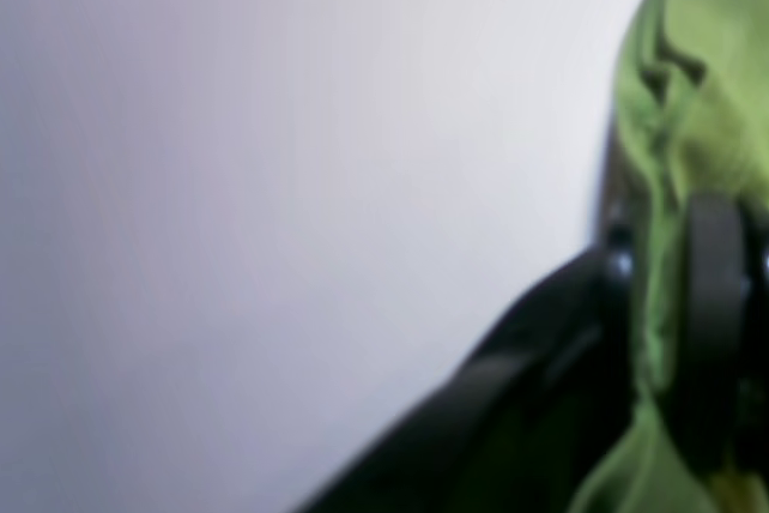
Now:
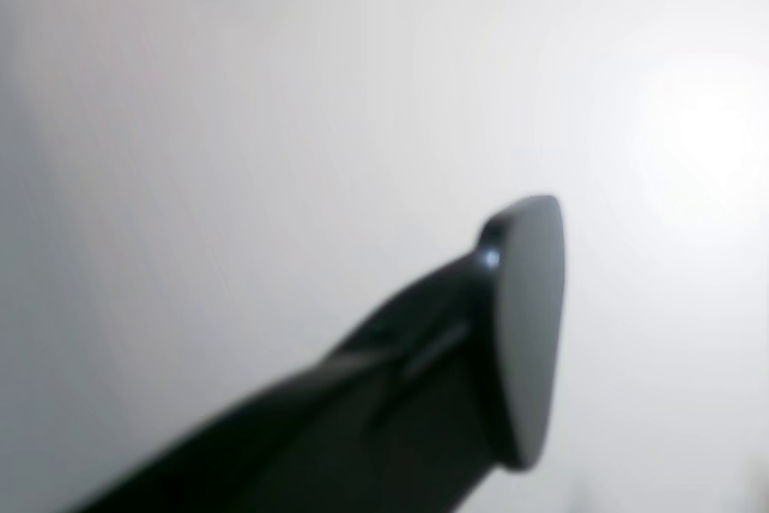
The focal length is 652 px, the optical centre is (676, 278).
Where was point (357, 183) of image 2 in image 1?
[421, 81]
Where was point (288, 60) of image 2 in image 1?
out of view
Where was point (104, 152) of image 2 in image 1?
out of view
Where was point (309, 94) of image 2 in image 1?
out of view
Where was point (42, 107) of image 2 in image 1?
out of view
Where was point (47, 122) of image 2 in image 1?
out of view
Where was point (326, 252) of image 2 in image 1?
[370, 159]
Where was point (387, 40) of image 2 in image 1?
out of view
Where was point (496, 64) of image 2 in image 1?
out of view
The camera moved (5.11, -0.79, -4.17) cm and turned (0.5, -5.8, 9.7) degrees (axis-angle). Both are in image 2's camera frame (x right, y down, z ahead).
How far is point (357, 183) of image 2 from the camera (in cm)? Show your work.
Same point in image 1: (421, 81)
Lens distortion: small
With the camera's turn undone = (421, 81) rotated by (-0.5, 5.8, -9.7) degrees = (467, 133)
Shift in x = 467 - 357 = 110 px
Pixels from centre = 467 - 676 = -209 px
Depth = (focal length · move right - pixels from centre · move ahead) / shift = (652 · 5.11 - (-209) · (-4.17)) / 110 = (3331.72 - 871.53) / 110 = 2460.19 / 110 = 22.4 cm
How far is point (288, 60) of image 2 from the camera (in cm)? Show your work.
Same point in image 1: out of view, so can't triangulate
Depth by eye ≈ 23.7 cm
